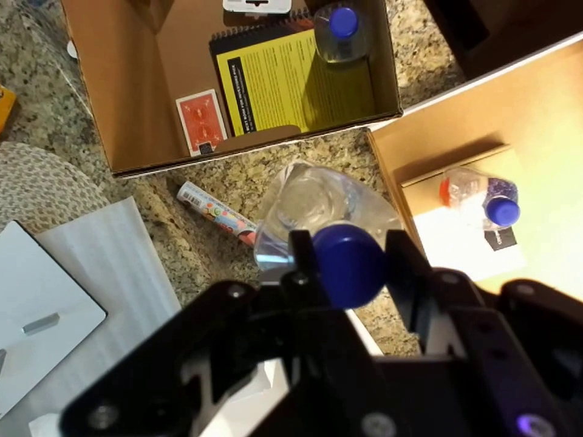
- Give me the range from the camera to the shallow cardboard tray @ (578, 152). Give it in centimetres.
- 66.3 centimetres from the camera.
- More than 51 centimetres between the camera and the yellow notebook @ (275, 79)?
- Yes
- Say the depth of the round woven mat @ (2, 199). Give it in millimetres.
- The depth is 645 millimetres.
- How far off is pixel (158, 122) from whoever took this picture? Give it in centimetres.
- Maybe 63.9 centimetres.
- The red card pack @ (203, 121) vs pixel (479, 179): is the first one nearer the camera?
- No
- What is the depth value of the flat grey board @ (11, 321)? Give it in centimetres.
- Somewhere near 67.5 centimetres.
